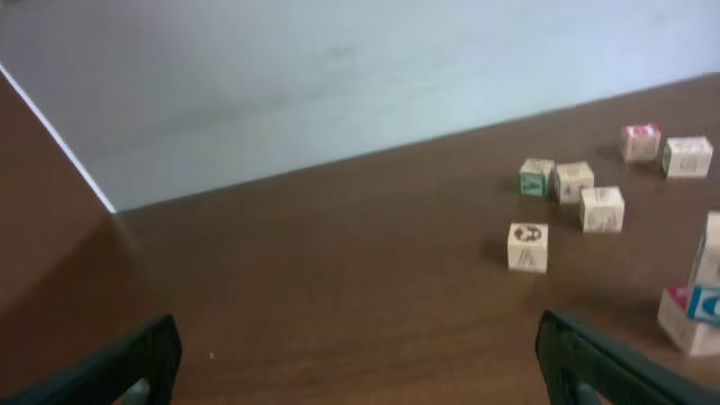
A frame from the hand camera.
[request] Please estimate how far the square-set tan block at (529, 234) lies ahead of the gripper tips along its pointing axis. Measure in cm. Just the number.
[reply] 19.9
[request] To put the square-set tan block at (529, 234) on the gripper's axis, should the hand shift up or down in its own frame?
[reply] down
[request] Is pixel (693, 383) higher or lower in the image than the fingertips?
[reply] lower
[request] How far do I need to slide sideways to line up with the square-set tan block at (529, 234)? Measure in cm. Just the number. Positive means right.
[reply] +14.5
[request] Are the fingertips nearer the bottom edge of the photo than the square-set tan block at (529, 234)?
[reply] yes
